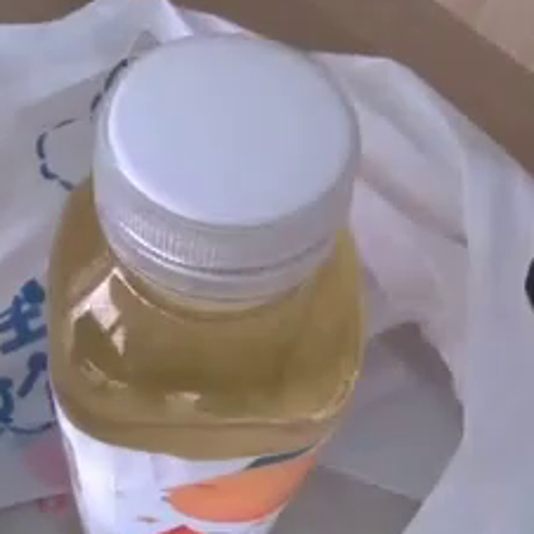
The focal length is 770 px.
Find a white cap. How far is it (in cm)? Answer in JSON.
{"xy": [225, 135], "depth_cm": 10.4}
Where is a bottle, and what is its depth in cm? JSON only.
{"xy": [204, 263], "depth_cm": 10.5}
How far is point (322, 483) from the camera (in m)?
0.258
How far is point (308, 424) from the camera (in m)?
0.137
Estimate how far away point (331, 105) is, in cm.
10.6
